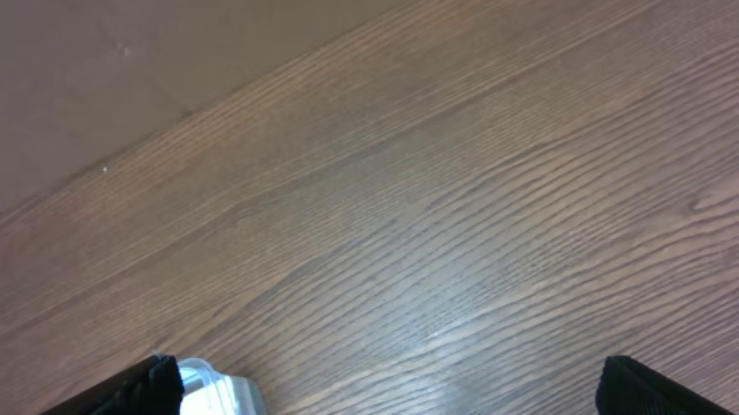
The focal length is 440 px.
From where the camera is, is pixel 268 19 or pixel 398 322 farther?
pixel 268 19

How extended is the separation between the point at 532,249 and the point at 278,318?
253 mm

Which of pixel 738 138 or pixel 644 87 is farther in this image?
pixel 644 87

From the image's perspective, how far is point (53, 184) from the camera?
56.2 cm

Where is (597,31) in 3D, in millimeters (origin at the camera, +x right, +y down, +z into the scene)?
(246, -189, 467)

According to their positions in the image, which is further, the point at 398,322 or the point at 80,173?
the point at 80,173

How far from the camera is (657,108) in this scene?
1.383 feet

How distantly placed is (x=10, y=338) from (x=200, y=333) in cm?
23.8

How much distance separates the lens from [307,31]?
20.52 inches

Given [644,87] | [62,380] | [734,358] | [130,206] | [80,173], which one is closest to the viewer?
[734,358]

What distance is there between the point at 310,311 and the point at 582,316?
248 mm

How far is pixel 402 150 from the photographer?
0.470m

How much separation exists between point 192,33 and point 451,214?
327 mm

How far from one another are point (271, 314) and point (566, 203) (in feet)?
1.002

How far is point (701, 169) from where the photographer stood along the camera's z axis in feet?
1.282

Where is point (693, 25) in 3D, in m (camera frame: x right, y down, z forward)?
(0.335, -0.189, 0.444)

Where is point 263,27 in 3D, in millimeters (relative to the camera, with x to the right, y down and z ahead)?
(-117, -199, 493)

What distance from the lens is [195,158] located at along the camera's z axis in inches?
20.83

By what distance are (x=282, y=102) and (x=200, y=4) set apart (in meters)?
0.132

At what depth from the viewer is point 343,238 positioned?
44.9 cm

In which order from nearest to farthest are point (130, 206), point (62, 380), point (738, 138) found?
point (738, 138) < point (62, 380) < point (130, 206)

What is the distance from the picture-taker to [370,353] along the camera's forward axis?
0.400 m

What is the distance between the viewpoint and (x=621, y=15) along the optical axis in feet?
1.534
